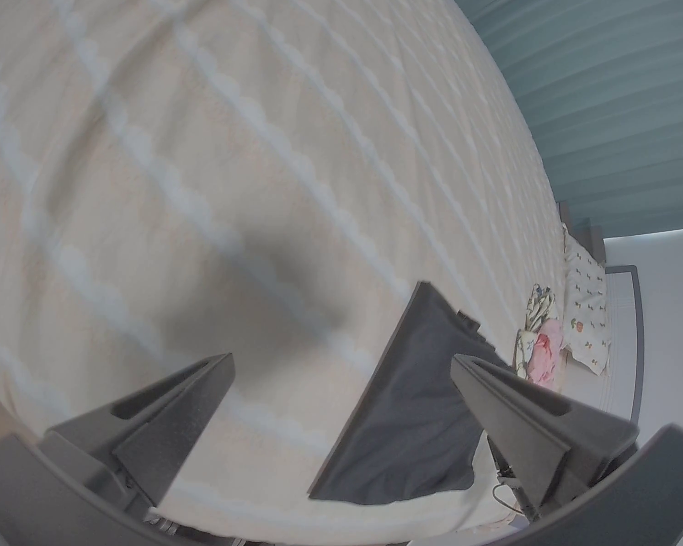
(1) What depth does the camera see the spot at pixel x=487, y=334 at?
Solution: About 0.340m.
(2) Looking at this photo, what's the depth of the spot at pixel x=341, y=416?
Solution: Somewhere near 0.182m.
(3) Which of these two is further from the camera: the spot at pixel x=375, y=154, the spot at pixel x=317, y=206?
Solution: Probably the spot at pixel x=375, y=154.
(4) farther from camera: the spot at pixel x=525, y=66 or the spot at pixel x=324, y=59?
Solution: Probably the spot at pixel x=525, y=66.
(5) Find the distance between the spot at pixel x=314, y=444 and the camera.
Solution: Roughly 0.167m.
